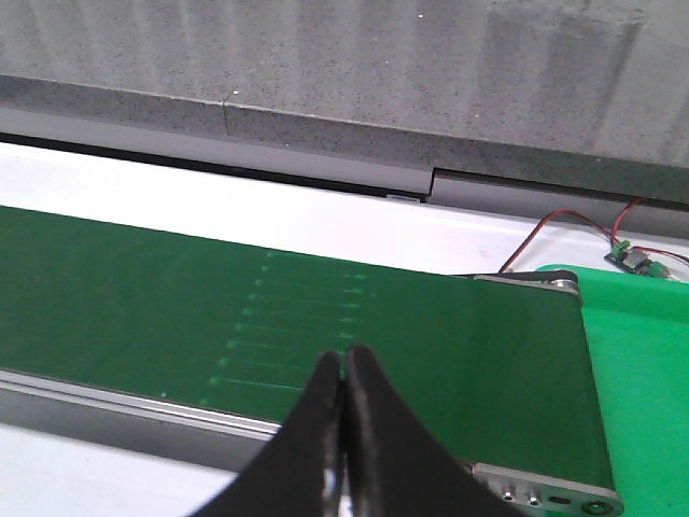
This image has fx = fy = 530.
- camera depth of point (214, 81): 0.597 meters
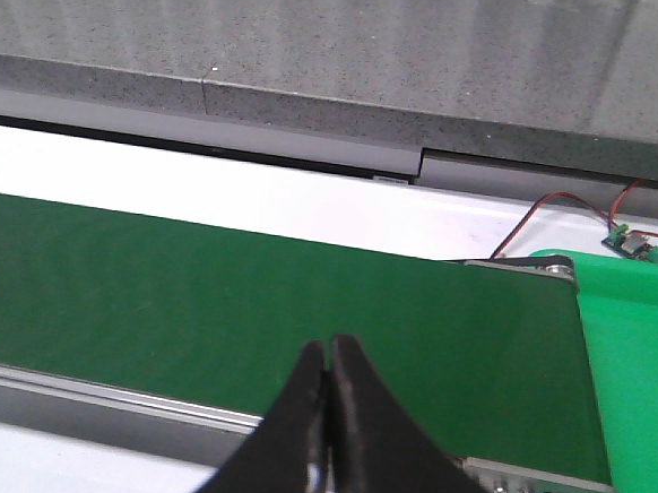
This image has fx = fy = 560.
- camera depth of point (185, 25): 0.653 meters
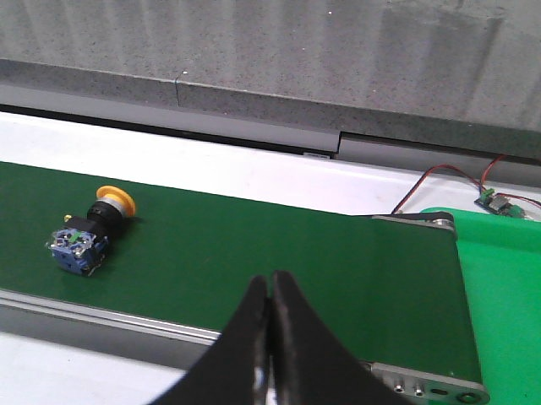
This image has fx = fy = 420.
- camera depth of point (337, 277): 0.355 meters
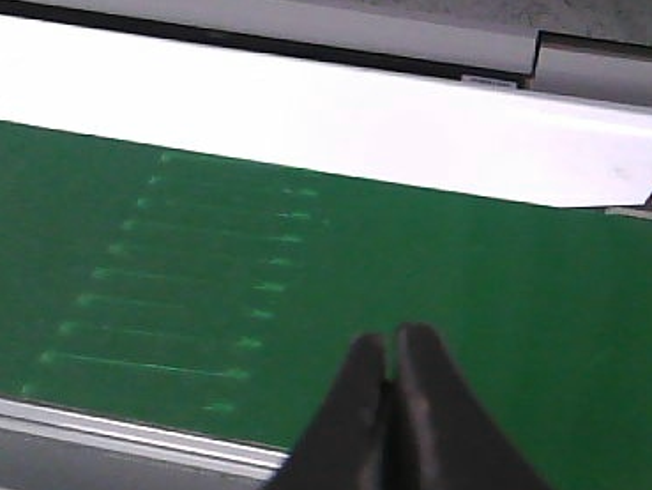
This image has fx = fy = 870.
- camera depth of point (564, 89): 0.582 meters
